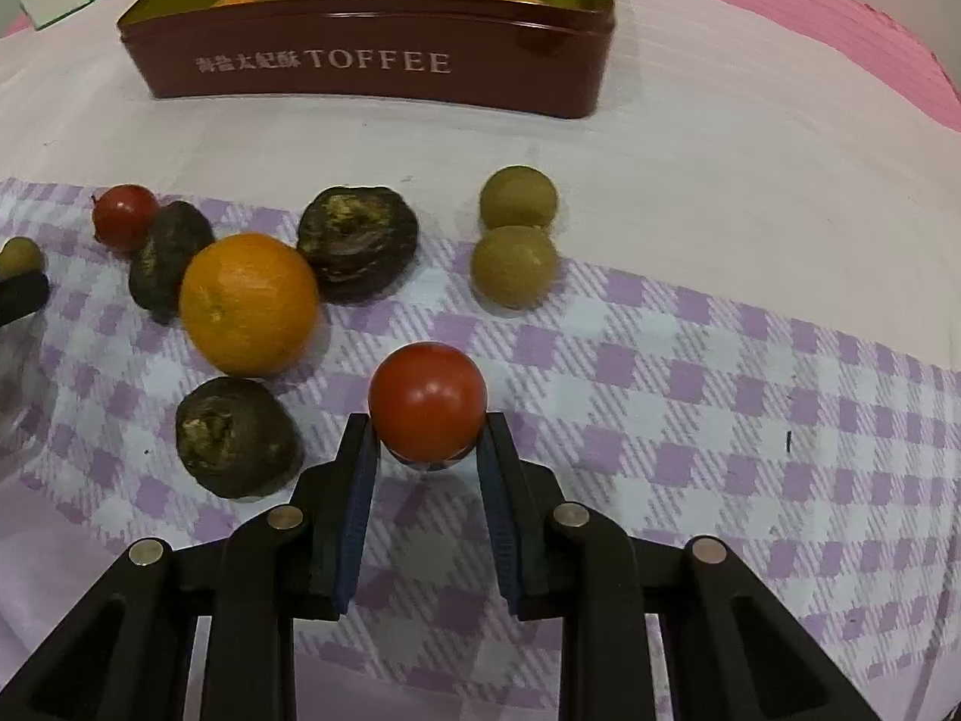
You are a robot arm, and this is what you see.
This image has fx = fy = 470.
[request] If the dark wrinkled fruit at 236,438 and the red tomato at 425,394 swapped places, on which side of the red tomato at 425,394 would the dark wrinkled fruit at 236,438 then be in the image, left or right?
[reply] Right
[request] Leave the leftmost of the two items and take the other. Which one gets taken, the red tomato at 425,394 or the dark wrinkled fruit at 236,438?
[reply] The red tomato
